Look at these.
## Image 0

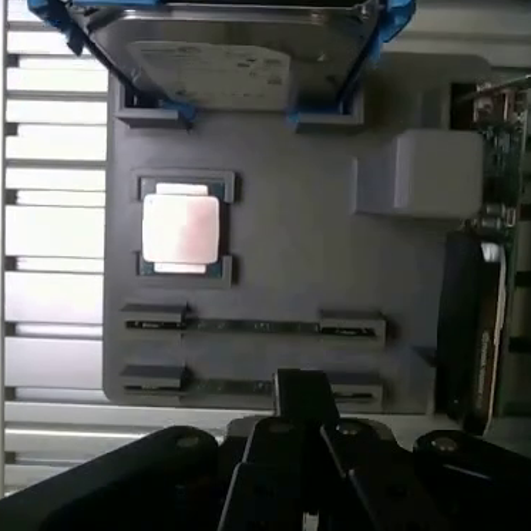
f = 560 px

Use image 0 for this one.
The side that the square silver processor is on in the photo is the left.
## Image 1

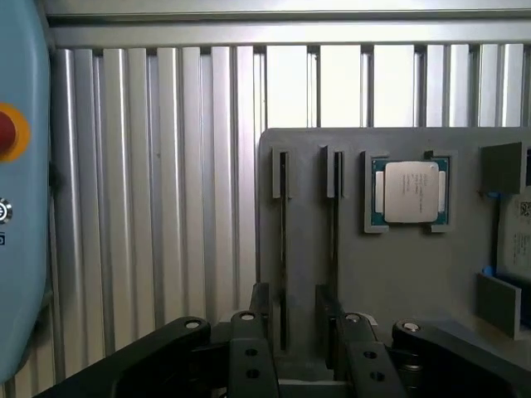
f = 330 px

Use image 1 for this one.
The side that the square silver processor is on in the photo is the right.
